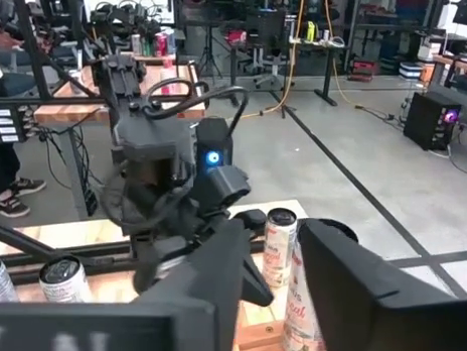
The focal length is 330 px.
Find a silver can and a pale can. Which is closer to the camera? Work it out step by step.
Silver can: at (282, 217), depth: about 59.9 cm
Pale can: at (304, 346), depth: about 35.7 cm
Comparison: 35.7 < 59.9
Answer: pale can
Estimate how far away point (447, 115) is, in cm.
312.3
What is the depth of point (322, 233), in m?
0.092
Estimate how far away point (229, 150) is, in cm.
222.8
